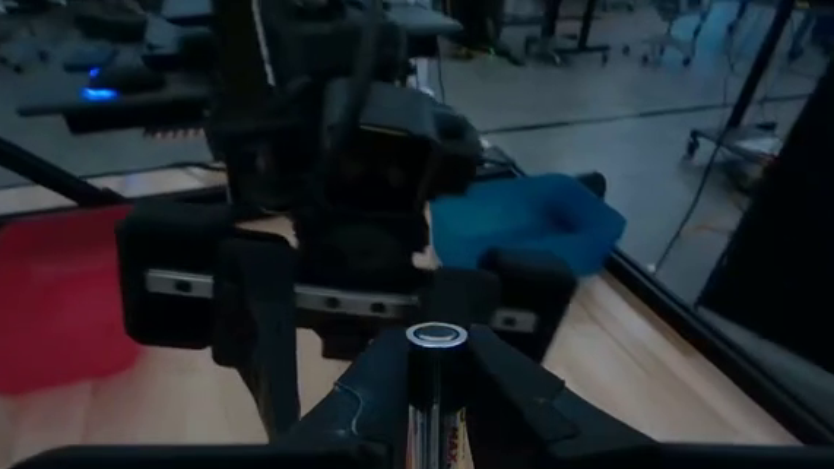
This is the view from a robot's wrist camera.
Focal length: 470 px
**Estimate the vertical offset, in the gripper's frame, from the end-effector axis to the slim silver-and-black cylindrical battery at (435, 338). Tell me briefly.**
0.8 cm up in the wrist view.

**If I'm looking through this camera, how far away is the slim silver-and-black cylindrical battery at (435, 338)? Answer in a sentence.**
That's 9.7 cm.

